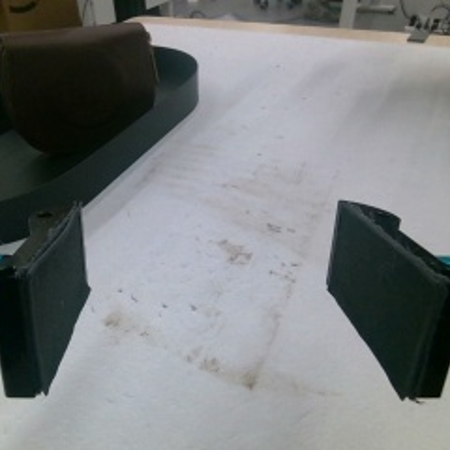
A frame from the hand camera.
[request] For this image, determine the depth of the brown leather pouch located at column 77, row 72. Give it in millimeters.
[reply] 276
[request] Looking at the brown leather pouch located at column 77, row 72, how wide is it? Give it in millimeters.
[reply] 112
